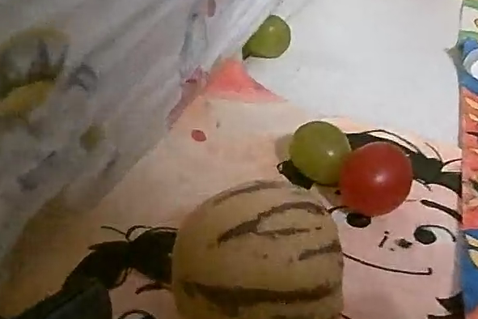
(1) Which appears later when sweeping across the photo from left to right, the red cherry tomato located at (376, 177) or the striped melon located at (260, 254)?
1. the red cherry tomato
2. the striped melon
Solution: 1. the red cherry tomato
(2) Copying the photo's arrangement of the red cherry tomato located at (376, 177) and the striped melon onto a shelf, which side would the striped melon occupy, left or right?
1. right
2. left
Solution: 2. left
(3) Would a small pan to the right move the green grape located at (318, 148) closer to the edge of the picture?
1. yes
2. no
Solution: 2. no
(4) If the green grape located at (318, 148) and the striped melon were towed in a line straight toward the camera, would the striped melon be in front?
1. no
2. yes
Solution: 2. yes
